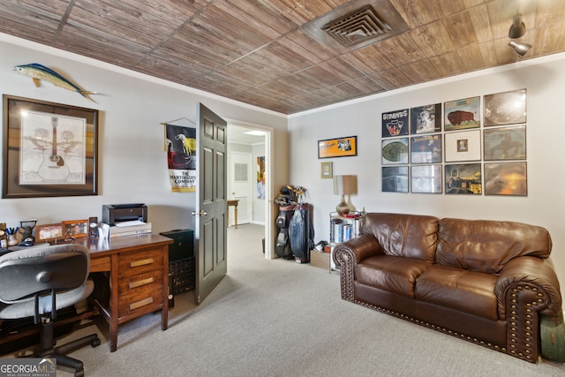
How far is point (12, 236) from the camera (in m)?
2.061
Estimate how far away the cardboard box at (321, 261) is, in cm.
396.5
